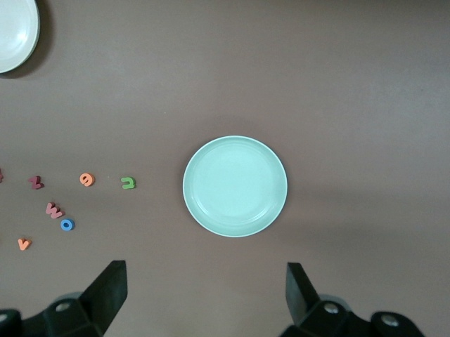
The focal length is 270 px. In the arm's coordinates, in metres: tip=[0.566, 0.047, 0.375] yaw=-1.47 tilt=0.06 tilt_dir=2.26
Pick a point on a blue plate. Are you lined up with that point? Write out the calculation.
Blue plate: at (235, 180)
Spot straight below the gripper: (229, 171)
Gap right in the picture ≈ 0.012 m
Gap up in the picture ≈ -0.017 m
Picture right, in the arm's axes = (cos(yaw), sin(yaw)) = (cos(-1.47), sin(-1.47)) = (0.101, -0.995)
Picture up, in the arm's axes = (-sin(yaw), cos(yaw)) = (0.995, 0.101)
Move = gap right × picture right + gap up × picture up = 0.012 × (0.101, -0.995) + (-0.017) × (0.995, 0.101) = (-0.016, -0.014) m
New position = tip + move = (0.566, 0.047) + (-0.016, -0.014) = (0.550, 0.033) m
Length of the move = √((-0.016)² + (-0.014)²) = 0.021 m
Lined up (within 0.02 m)? 0.021 ≥ 0.02, so no
